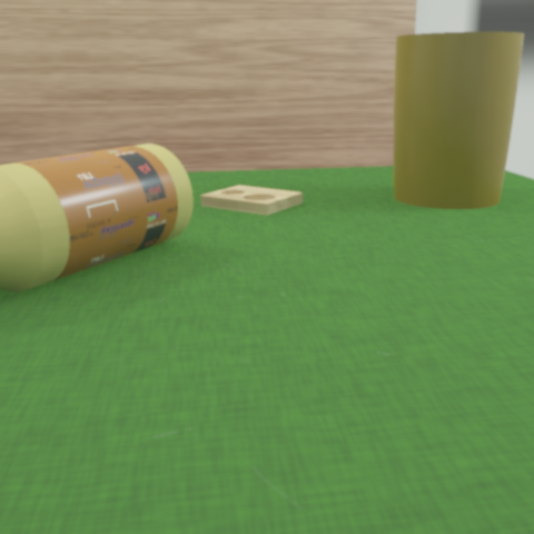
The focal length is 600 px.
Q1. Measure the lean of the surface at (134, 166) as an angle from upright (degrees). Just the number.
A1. 49

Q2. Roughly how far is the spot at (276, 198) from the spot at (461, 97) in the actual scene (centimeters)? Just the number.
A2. 16.8

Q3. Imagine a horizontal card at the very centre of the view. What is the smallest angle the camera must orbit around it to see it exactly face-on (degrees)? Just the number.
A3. 72

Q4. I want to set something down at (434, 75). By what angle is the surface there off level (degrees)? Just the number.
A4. 89

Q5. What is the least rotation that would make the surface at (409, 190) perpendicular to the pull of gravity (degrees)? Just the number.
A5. 86

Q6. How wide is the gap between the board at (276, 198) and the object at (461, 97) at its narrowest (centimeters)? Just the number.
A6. 8.5

